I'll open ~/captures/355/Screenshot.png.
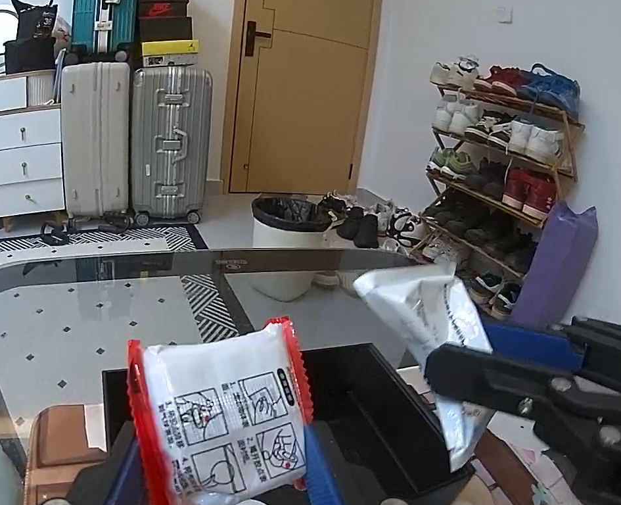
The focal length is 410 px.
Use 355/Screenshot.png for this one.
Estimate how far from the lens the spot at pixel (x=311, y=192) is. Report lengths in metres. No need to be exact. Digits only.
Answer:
2.7
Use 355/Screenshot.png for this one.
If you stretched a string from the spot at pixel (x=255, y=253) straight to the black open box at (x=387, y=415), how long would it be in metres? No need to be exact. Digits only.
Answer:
0.4
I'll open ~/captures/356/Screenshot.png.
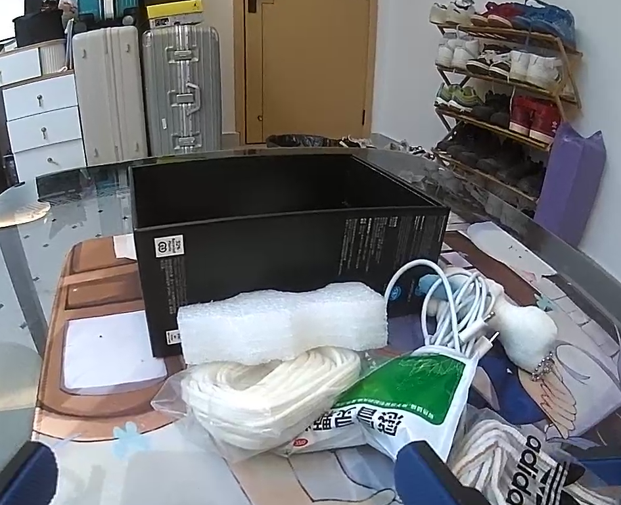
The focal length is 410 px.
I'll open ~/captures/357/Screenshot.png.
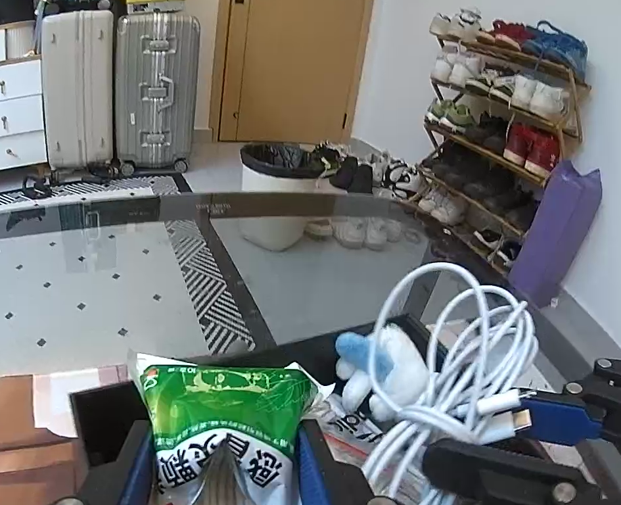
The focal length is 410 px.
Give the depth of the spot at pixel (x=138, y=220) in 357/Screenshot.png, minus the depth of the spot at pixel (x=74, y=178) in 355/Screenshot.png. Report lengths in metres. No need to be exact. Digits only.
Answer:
-1.1
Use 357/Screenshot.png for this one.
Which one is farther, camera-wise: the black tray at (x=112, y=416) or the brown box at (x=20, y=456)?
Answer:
brown box
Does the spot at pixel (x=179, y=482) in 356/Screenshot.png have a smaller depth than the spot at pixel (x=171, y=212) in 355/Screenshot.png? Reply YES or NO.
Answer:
YES
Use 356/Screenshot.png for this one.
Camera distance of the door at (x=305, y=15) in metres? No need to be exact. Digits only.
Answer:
2.2
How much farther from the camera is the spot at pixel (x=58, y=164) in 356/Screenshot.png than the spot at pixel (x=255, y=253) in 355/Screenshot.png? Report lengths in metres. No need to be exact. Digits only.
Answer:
1.0
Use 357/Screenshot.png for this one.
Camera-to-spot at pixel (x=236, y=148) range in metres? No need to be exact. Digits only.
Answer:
2.3
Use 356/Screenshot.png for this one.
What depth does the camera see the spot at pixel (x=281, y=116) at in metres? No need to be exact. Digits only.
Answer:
2.5
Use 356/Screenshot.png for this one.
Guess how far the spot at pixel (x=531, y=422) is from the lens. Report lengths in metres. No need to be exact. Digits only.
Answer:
0.2
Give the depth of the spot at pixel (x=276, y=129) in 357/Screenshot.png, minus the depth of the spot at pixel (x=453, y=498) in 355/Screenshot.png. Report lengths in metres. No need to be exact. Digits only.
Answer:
2.3
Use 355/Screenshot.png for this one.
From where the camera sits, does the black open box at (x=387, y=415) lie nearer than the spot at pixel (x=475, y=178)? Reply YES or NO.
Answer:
YES
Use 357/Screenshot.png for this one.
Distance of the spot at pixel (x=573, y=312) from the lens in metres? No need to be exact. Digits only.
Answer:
1.4
